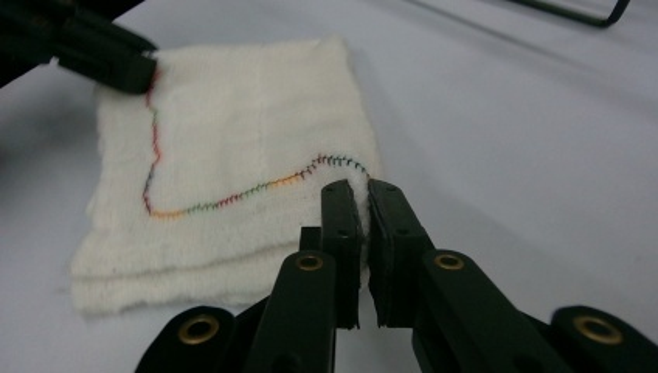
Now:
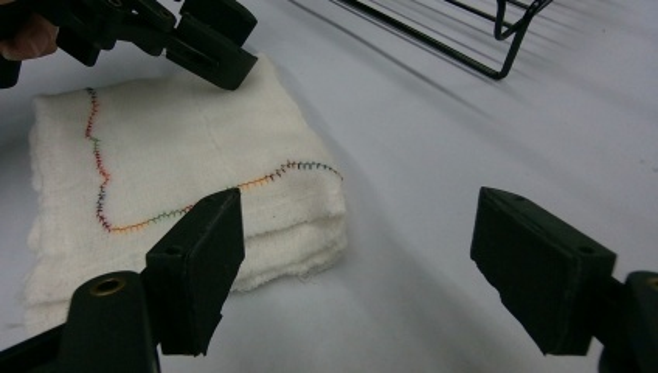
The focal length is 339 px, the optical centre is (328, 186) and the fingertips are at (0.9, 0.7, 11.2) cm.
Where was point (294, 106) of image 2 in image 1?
[353, 92]
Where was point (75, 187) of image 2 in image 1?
[130, 161]
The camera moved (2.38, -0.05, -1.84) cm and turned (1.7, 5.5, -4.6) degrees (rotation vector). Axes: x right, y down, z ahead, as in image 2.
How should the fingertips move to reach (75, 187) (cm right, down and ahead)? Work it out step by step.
Same point in image 1: (130, 161)
Lens distortion: too large to triangulate
Estimated depth ≈ 16.6 cm
Right of the camera = (x - centre x) · depth / focal length = (75 - 328) · 16.6 / 339 = -12.4 cm
Down from the camera = (y - centre y) · depth / focal length = (187 - 186) · 16.6 / 339 = 0.0 cm
From the fingertips = (right, down, depth) - fingertips = (-12.4, 0.0, 16.6) - (0.9, 0.7, 11.2) = (-13.3, -0.7, 5.4) cm
If I closed now, would that point be between the fingertips? no
